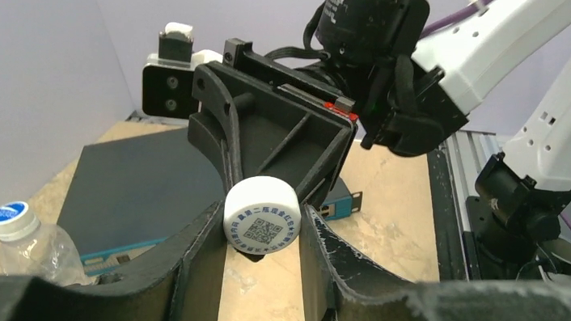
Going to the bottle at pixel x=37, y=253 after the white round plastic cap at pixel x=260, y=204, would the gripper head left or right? left
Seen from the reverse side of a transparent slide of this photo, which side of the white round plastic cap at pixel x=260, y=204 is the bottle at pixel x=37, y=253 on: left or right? right
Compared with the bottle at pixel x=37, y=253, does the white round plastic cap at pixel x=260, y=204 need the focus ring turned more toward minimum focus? yes
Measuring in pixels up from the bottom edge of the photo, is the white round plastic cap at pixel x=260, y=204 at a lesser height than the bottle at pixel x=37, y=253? no
